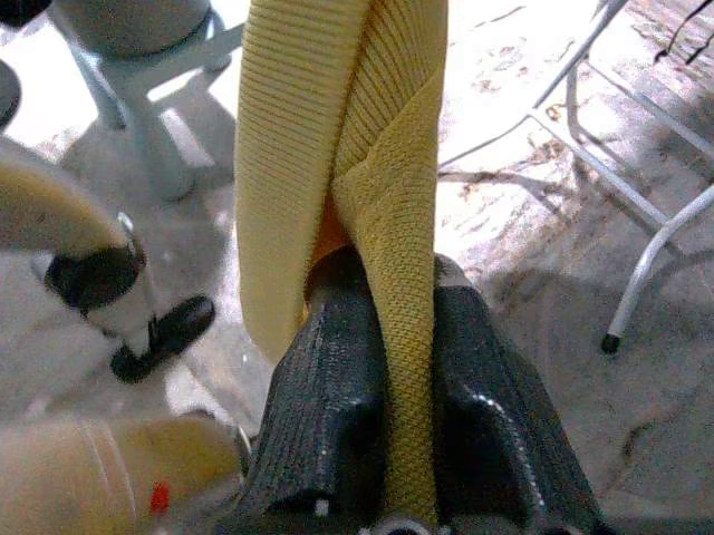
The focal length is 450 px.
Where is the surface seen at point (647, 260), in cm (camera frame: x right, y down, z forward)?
(49.9, -0.6, 76.5)

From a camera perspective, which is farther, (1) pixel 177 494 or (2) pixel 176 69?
(2) pixel 176 69

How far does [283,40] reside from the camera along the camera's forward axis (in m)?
0.063

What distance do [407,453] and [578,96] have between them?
3.765 feet

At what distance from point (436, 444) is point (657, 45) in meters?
1.392

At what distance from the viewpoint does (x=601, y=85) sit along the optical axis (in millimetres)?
1030

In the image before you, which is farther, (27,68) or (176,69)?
(27,68)

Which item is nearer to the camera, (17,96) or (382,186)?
(382,186)

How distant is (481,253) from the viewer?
2.775 feet

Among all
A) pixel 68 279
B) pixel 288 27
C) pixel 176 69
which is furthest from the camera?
pixel 176 69

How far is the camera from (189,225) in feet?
2.762

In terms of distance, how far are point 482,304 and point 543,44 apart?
47.93 inches

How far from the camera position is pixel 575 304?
0.820m

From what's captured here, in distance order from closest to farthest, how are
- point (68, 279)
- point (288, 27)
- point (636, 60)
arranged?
point (288, 27) < point (68, 279) < point (636, 60)

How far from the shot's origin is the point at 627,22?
1.129m

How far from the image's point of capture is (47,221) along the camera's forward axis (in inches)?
13.94

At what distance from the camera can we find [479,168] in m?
0.918

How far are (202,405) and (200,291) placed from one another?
194 millimetres

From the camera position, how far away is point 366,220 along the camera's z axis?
65 mm

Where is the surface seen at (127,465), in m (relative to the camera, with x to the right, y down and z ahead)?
(-0.122, 0.108, 0.239)

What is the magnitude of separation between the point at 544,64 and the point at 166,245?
927 millimetres

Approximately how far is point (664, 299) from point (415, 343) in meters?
0.961

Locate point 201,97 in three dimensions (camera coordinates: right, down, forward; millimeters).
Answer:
(-329, -353, 952)
